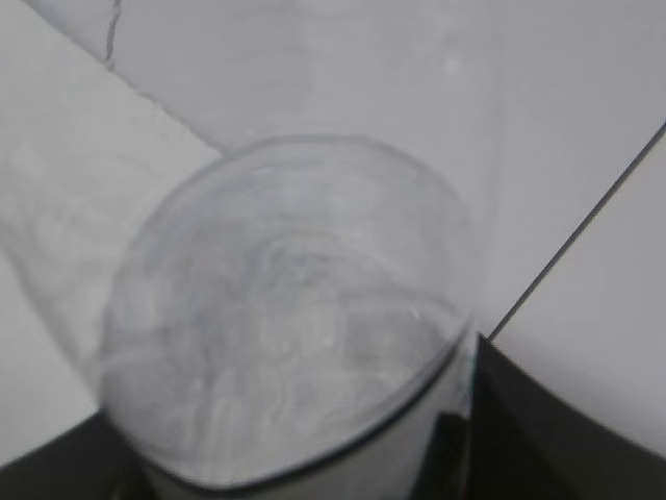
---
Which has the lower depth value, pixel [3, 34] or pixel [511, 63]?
pixel [511, 63]
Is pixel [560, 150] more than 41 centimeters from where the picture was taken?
no
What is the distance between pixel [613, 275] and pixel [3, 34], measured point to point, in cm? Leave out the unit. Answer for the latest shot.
52.0
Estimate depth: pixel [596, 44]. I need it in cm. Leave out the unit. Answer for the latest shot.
28.1
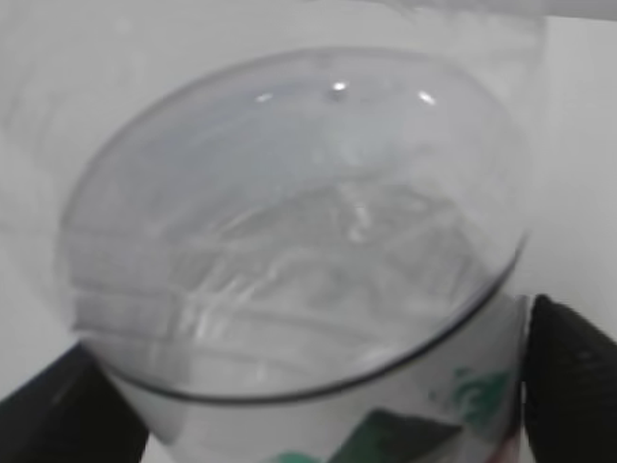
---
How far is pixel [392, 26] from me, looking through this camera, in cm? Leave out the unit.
35.4
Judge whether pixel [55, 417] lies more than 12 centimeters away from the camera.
no
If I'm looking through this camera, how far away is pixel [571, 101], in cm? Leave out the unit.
28.5
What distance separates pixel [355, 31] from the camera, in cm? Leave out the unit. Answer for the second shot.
35.7
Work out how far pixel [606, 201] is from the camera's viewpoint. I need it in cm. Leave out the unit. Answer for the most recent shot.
24.2
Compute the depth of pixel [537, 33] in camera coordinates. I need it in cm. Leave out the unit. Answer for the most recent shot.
32.5
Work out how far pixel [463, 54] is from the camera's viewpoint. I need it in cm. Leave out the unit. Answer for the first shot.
30.8
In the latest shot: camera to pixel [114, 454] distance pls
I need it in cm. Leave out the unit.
9.9
